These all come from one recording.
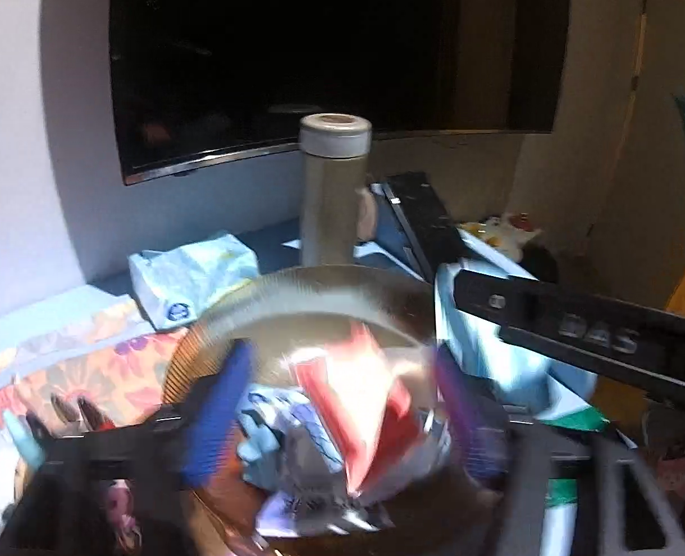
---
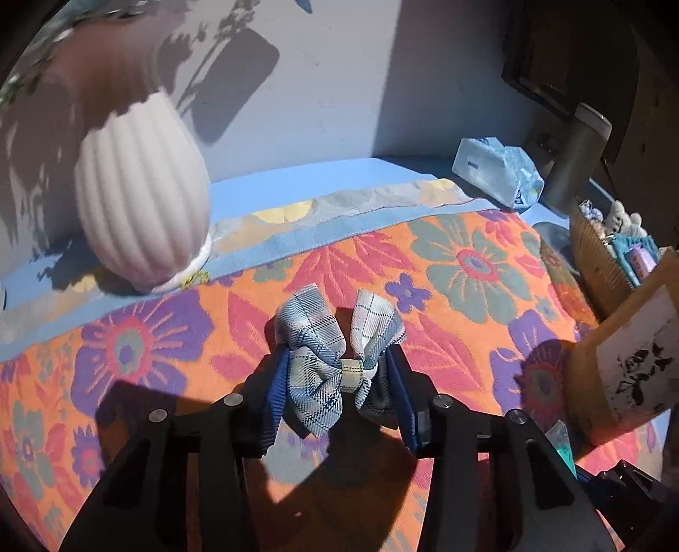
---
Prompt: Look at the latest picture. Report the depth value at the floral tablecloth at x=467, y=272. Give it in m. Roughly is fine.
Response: 0.18

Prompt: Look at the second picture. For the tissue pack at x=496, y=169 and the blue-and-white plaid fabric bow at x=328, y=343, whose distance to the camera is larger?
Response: tissue pack

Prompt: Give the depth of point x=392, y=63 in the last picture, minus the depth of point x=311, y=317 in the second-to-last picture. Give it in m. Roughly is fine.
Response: -0.15

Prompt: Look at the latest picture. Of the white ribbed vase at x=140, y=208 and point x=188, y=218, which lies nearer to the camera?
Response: white ribbed vase at x=140, y=208

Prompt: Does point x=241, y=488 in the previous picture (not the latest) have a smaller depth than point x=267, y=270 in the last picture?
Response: No.

